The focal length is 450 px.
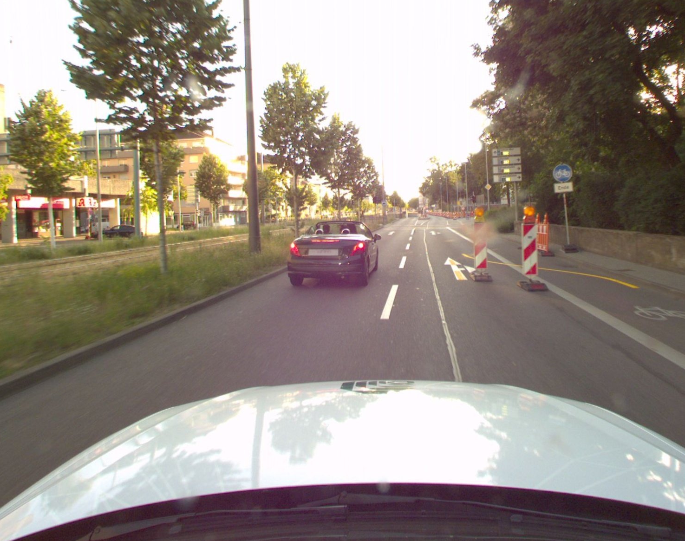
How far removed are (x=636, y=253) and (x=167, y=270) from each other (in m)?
11.0

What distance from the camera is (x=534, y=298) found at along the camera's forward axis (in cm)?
767

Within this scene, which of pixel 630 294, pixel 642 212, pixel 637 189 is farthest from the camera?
pixel 637 189

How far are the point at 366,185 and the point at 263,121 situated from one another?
19.5 meters

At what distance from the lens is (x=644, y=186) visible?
489 inches

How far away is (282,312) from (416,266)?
612 centimetres

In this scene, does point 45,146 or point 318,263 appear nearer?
point 318,263

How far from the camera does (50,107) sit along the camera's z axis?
64.9 ft

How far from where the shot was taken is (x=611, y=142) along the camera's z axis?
54.7ft

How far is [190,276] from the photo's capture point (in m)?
8.86

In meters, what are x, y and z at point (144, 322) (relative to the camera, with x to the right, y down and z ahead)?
(-2.58, 0.64, 6.23)

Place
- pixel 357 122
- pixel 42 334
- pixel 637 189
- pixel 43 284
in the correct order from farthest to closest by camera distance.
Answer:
pixel 357 122 > pixel 637 189 > pixel 43 284 > pixel 42 334

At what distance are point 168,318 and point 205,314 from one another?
56 cm

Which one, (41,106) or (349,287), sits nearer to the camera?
(349,287)

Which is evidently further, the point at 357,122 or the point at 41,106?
the point at 357,122

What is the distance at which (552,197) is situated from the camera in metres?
21.6

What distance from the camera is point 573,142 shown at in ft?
53.6

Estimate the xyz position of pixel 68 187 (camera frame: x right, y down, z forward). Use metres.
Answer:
(-12.01, -3.67, 20.27)

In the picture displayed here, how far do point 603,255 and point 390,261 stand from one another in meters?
6.36

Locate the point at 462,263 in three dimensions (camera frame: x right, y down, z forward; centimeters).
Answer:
(351, -21, 1301)

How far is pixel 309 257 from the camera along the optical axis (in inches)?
357

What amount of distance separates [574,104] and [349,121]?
18.8 m

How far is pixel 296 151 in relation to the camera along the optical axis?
1775 centimetres
